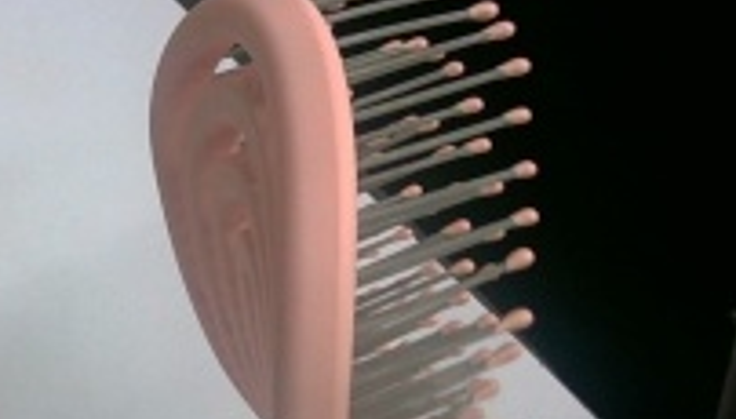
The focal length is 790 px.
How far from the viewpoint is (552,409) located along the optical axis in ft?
1.449

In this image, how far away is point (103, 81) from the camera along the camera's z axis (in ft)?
1.399

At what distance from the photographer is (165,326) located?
33.6cm

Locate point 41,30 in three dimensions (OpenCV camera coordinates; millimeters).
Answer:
(-179, -98, 427)

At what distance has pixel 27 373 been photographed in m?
0.284

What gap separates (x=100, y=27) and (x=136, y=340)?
0.218 m

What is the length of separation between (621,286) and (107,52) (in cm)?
68.4

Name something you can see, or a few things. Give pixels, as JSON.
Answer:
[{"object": "brush", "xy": [267, 253]}]

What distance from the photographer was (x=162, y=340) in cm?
33.0

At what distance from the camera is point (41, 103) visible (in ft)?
1.276

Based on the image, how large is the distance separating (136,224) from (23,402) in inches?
4.49

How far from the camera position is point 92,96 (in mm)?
412

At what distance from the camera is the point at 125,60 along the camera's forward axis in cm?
44.9

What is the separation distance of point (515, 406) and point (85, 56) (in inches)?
11.91

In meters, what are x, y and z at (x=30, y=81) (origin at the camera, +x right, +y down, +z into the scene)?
(-0.173, -0.066, 0.396)
